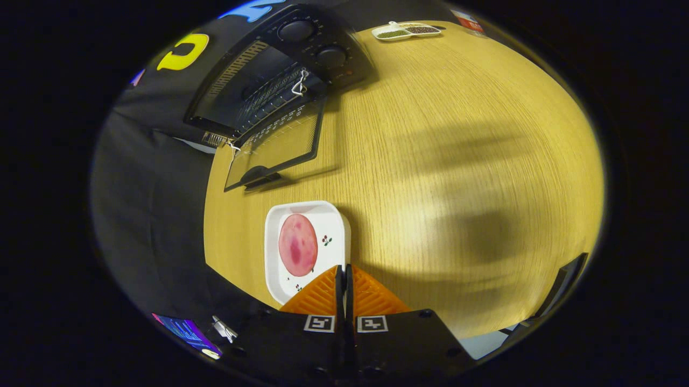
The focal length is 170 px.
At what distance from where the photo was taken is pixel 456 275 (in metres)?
0.12

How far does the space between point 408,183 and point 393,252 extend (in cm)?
7.6

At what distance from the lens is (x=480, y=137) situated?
0.12 metres

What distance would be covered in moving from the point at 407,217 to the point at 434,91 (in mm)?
178

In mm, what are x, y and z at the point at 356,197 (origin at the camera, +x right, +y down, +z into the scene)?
(7, 1, 184)

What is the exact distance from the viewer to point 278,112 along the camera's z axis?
0.706 feet

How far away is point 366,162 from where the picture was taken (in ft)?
0.61

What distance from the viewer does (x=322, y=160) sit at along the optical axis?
0.710ft

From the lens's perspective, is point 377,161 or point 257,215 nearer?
point 377,161

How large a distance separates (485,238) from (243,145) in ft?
1.30

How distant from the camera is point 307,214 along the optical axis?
0.19m

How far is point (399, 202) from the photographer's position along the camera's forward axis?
0.520 feet

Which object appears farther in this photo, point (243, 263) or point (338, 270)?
point (243, 263)

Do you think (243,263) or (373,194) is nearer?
(373,194)

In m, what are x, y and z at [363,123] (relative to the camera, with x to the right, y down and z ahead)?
(0.017, -0.102, 0.195)

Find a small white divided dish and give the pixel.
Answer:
(406, 30)

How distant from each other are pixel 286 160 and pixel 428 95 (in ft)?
0.63

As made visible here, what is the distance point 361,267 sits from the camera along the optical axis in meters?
0.16

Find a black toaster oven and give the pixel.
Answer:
[280,70]

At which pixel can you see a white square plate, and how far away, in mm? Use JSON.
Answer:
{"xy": [334, 225], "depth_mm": 169}
